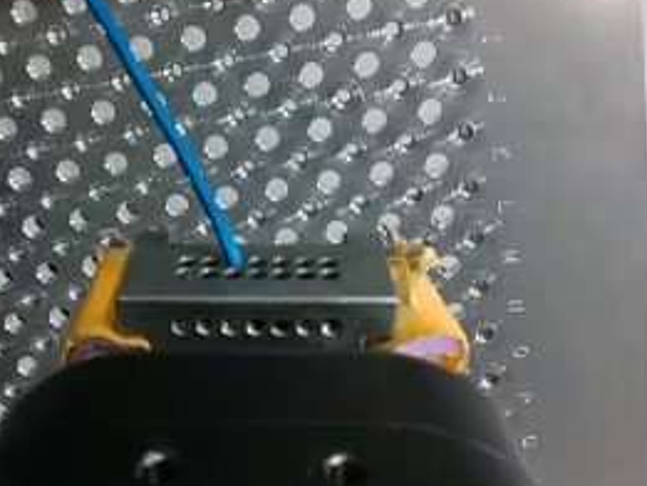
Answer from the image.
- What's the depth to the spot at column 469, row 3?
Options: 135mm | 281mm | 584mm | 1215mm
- 281mm
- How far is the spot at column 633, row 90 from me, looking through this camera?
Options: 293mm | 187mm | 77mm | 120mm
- 293mm
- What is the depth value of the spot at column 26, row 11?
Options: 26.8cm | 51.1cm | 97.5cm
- 26.8cm
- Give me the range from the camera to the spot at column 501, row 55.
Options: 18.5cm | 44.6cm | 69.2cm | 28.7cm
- 28.7cm
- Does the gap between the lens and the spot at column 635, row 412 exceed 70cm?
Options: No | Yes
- No
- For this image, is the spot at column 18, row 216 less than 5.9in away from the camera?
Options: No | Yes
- No
